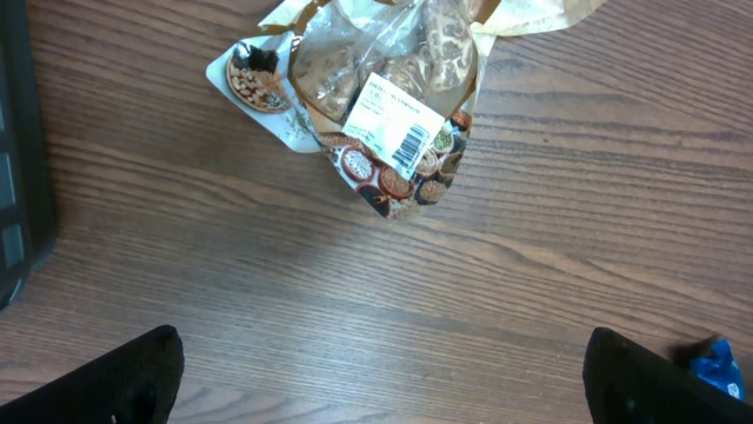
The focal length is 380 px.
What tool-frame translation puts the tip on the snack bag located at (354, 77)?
Left: 1.2 centimetres; up: 4.8 centimetres; forward: 13.8 centimetres
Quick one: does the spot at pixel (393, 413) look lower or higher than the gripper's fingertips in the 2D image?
Lower
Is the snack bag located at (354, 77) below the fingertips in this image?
No
